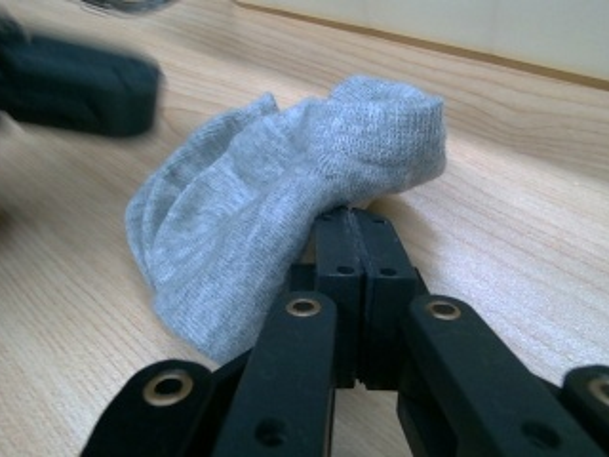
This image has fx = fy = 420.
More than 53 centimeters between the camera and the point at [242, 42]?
no

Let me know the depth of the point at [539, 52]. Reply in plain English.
Somewhere near 14.6 centimeters.

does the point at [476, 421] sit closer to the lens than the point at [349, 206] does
yes

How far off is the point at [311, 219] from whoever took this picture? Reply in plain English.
9.1 centimeters or so.

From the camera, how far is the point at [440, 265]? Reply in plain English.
It's 12.1 centimeters away.

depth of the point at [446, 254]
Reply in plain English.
Depth: 12.3 centimeters.

